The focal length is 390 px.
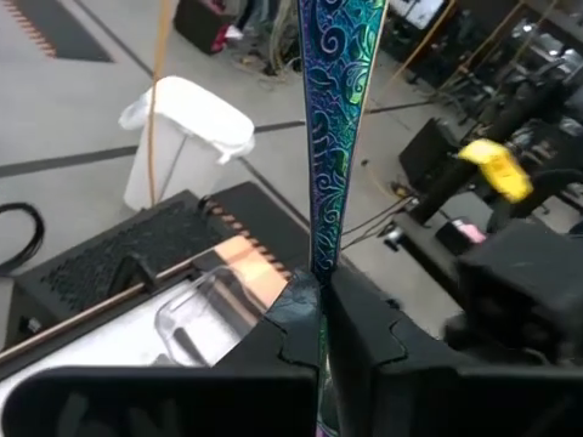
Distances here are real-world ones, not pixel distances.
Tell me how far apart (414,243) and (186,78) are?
2834mm

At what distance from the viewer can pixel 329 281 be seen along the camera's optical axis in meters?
0.096

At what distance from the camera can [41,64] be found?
2.349 metres

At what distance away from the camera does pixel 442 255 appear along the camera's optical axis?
91.6 cm

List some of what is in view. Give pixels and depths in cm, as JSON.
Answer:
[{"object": "patterned fork", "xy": [337, 109], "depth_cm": 8.3}]

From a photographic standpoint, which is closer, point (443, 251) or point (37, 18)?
point (443, 251)

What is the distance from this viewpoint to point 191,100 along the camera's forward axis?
166.7 centimetres

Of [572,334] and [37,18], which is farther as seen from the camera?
[37,18]

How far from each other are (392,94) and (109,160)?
480.6 centimetres

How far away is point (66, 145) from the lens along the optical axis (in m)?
1.983

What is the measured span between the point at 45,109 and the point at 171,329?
2056 mm

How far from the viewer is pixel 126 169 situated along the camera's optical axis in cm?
208.3

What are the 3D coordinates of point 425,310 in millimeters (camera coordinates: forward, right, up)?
(2607, 878, -603)

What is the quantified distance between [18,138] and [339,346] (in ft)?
7.356

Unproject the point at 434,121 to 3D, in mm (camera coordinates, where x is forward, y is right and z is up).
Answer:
(3855, 1374, 932)

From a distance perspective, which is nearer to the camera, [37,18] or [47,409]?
[47,409]

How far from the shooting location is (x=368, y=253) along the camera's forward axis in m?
2.762

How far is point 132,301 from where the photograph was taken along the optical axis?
1.876ft
